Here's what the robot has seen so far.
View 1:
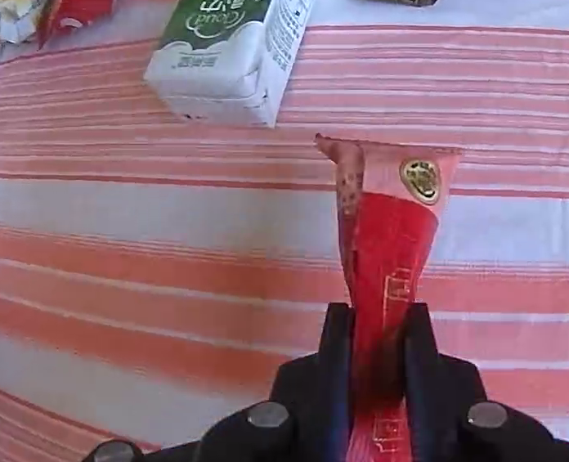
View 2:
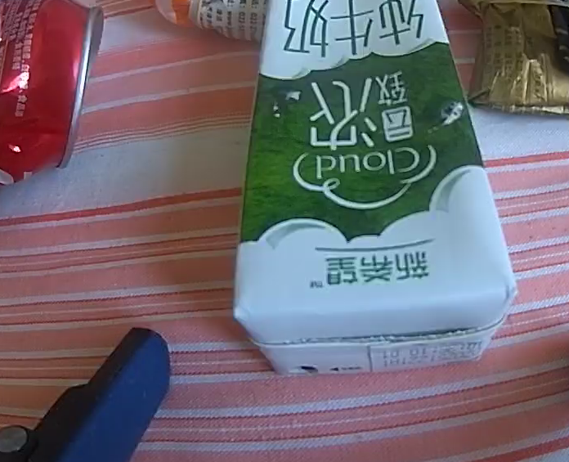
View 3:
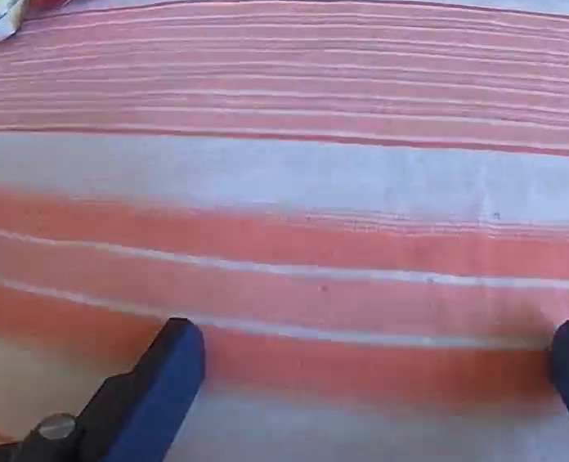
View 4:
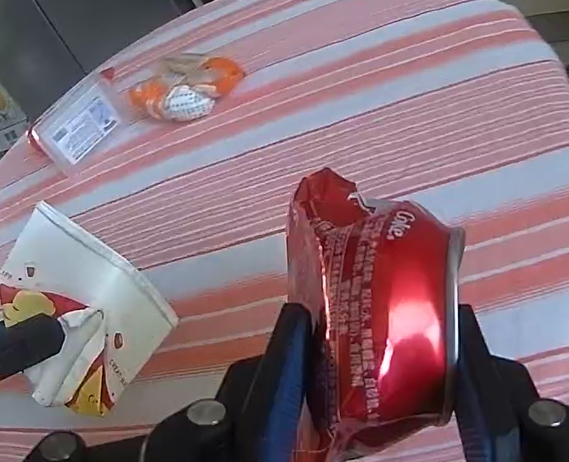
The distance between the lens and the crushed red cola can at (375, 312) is 4 in.
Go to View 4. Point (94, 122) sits 17 in from the camera.
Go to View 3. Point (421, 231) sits 5 in from the camera.
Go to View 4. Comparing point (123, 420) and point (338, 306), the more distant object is point (123, 420).
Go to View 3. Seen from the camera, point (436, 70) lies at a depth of 6 in.
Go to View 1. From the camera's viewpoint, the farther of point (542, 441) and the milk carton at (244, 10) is the milk carton at (244, 10).
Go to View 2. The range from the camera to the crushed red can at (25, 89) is 5 in.
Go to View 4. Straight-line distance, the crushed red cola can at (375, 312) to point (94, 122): 16 in.
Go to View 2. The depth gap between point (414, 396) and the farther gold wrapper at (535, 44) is 1 in.
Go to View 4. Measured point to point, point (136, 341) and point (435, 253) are 6 in apart.
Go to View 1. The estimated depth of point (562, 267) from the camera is 6 in.
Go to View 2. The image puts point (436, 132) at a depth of 4 in.
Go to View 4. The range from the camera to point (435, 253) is 4 in.
